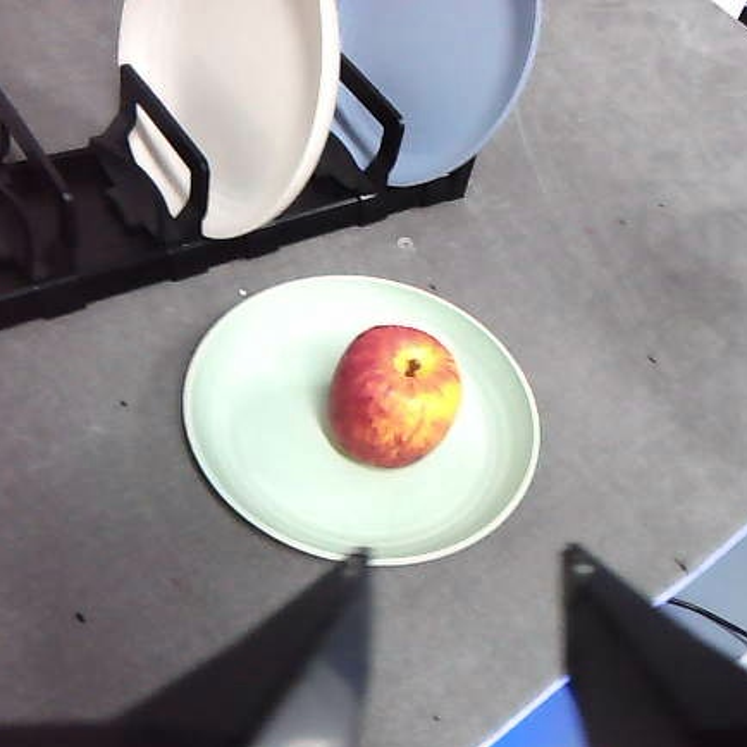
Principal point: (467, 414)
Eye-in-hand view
- Tell me the x, y and z of the apple as seen from the camera, in mm, with x right, y down, z forward.
= [-38, -9, 409]
